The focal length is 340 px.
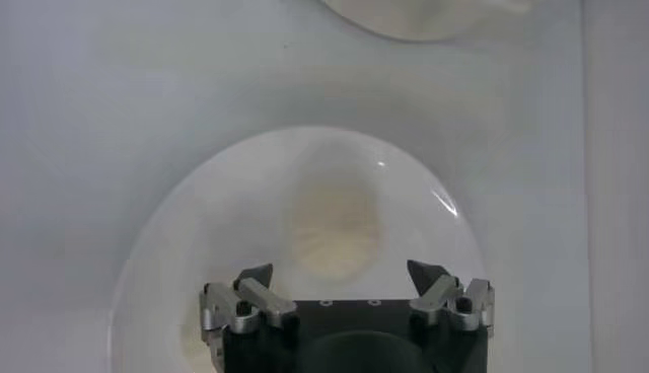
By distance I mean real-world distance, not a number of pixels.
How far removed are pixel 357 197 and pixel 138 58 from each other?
212 mm

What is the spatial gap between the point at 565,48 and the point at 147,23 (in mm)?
453

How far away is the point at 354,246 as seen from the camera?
300 mm

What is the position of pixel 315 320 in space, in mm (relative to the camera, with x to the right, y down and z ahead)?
(-5, 58, 151)

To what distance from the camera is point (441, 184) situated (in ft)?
1.00

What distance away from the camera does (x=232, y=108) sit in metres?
0.28

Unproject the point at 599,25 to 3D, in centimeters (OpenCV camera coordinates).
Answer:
(33.4, -20.4, 40.5)

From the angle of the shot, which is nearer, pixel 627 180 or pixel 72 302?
pixel 72 302

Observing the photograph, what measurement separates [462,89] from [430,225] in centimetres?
15.3

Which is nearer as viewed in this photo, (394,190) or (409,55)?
(394,190)

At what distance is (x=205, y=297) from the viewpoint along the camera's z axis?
0.572 feet

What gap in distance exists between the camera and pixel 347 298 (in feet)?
0.97

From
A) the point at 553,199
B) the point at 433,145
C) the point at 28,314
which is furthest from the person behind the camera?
the point at 553,199

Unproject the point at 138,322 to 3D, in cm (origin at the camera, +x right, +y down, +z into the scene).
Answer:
(-13.5, 9.3, 23.7)

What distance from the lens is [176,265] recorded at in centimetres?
24.8

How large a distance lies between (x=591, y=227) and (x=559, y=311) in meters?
0.11

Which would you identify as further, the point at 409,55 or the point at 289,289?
the point at 409,55

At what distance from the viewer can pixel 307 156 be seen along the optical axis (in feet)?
0.90

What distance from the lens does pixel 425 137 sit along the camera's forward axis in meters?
0.33

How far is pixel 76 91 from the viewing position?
250mm

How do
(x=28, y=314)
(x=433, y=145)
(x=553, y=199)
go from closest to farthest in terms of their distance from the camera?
(x=28, y=314)
(x=433, y=145)
(x=553, y=199)

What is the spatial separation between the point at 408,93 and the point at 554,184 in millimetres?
204

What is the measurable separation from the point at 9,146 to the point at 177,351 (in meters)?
0.19
